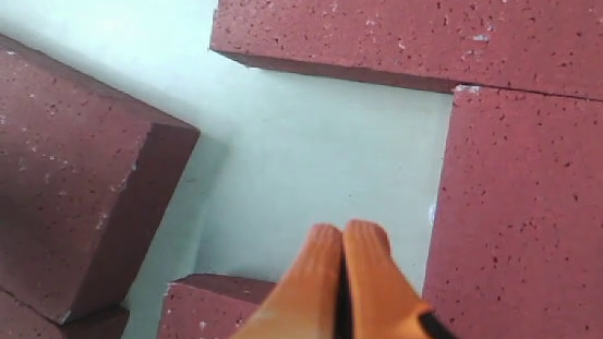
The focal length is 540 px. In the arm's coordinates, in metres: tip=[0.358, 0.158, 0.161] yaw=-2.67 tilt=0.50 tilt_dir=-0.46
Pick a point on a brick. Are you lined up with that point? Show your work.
Brick: pixel (561, 265)
Spot straight below the gripper: (428, 202)
Offset right in the image: about 0.055 m
Offset up in the image: about -0.022 m
Image right, in the arm's axes = (cos(yaw), sin(yaw)) = (cos(-2.67), sin(-2.67)) = (-0.891, -0.454)
Image up, in the arm's axes = (-sin(yaw), cos(yaw)) = (0.454, -0.891)
Move = offset right * image right + offset up * image up = 0.055 * (-0.891, -0.454) + (-0.022) * (0.454, -0.891) = (-0.059, -0.005) m
New position = tip + move = (0.358, 0.158) + (-0.059, -0.005) = (0.299, 0.153) m
Distance to move = sqrt((-0.059)^2 + (-0.005)^2) = 0.059 m
Lined up (within 0.02 m)? 0.059 >= 0.02, so no
